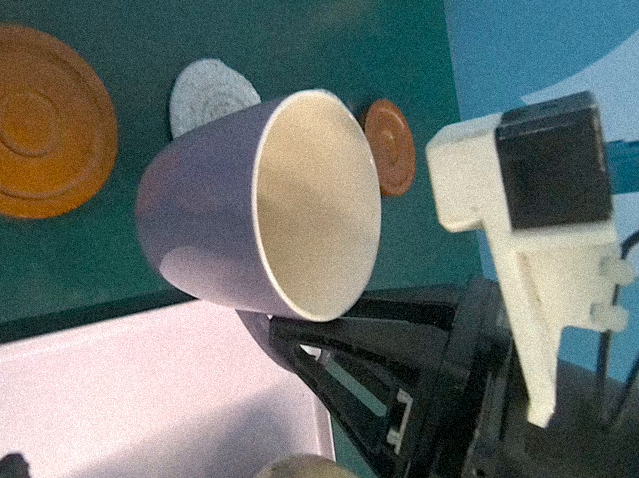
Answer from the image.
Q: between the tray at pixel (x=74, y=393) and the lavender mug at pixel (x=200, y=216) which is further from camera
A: The tray
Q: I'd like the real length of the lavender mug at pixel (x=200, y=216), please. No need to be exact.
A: 0.11 meters
